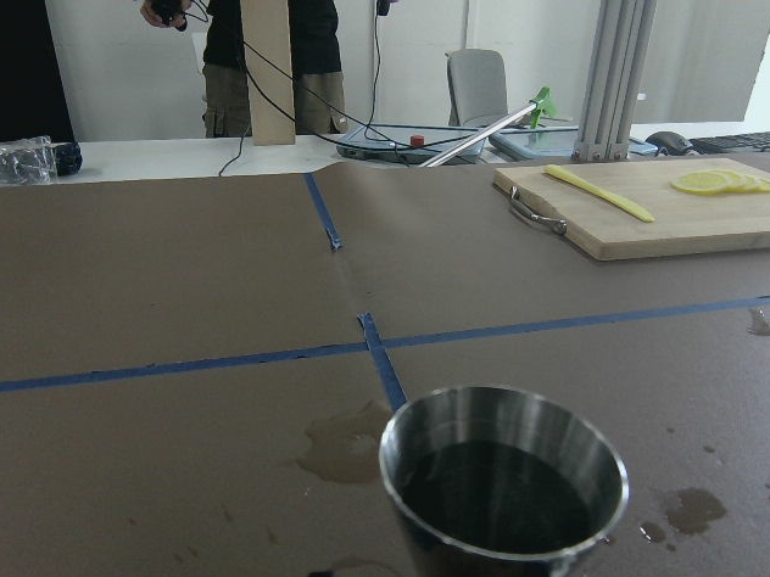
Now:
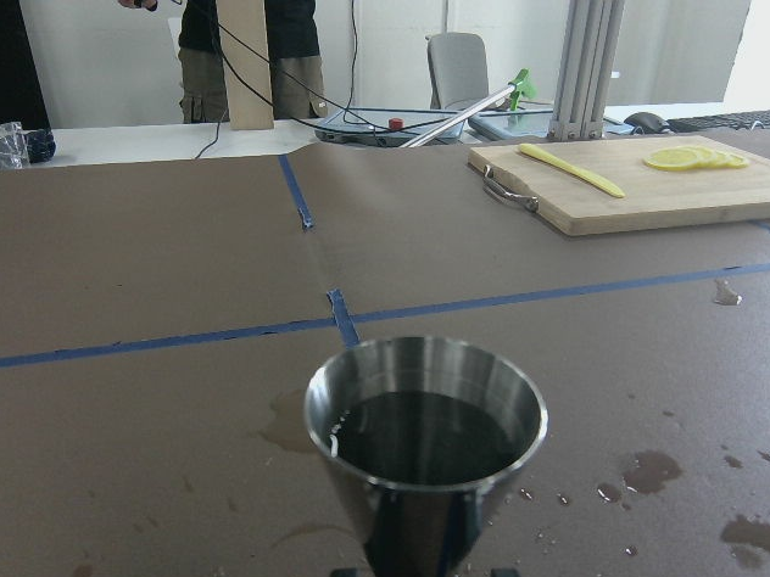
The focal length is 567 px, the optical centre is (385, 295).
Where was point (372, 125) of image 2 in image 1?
[393, 142]
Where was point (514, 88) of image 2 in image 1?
[535, 106]
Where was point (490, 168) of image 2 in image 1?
[516, 190]
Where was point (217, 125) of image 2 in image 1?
[240, 140]
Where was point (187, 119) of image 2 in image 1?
[209, 133]
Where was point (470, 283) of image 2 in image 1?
[501, 308]
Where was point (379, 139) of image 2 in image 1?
[400, 156]
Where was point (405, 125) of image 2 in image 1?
[426, 143]
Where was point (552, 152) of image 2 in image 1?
[579, 174]
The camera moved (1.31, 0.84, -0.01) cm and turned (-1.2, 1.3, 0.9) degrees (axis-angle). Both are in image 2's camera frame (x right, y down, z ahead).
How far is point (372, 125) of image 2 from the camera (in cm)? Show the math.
Same point in image 1: (393, 142)
Lens distortion: small
Without the rotation = (393, 142) rotated by (1.2, -1.3, -0.9) degrees = (378, 129)
Parallax in x = 378 - 372 = 6 px, too small to triangulate
Estimated depth: about 115.7 cm
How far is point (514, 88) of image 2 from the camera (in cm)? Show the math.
Same point in image 1: (535, 106)
Lens distortion: small
Without the rotation = (535, 106) rotated by (1.2, -1.3, -0.9) degrees = (519, 92)
Parallax in x = 519 - 514 = 5 px, too small to triangulate
Estimated depth: about 126.8 cm
